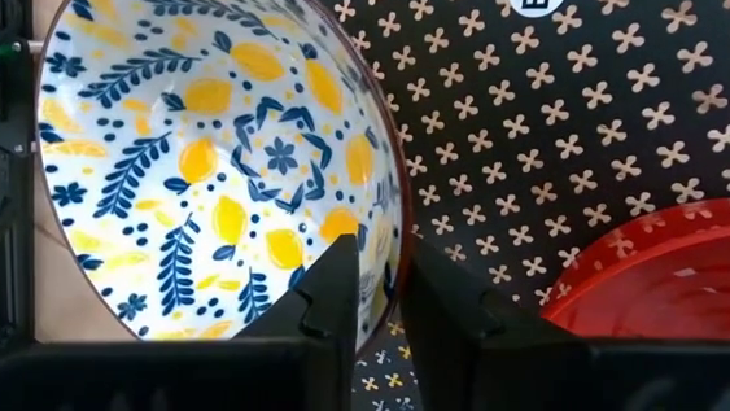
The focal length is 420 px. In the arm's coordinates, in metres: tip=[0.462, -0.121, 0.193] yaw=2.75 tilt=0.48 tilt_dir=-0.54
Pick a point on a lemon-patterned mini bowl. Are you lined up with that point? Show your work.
Lemon-patterned mini bowl: pixel (210, 153)
Where the gripper would land: (426, 200)
Gap right in the picture ≈ -0.076 m
Gap up in the picture ≈ 0.013 m
Picture right, in the arm's axes = (cos(yaw), sin(yaw)) = (cos(2.75), sin(2.75)) = (-0.924, 0.382)
Picture up, in the arm's axes = (-sin(yaw), cos(yaw)) = (-0.382, -0.924)
Move = gap right × picture right + gap up × picture up = -0.076 × (-0.924, 0.382) + 0.013 × (-0.382, -0.924) = (0.065, -0.041) m
Target = tip + move = (0.462, -0.121) + (0.065, -0.041) = (0.527, -0.162) m
Length of the move = √(0.065² + (-0.041)²) = 0.077 m
Lined up (within 0.02 m)? 0.077 ≥ 0.02, so no
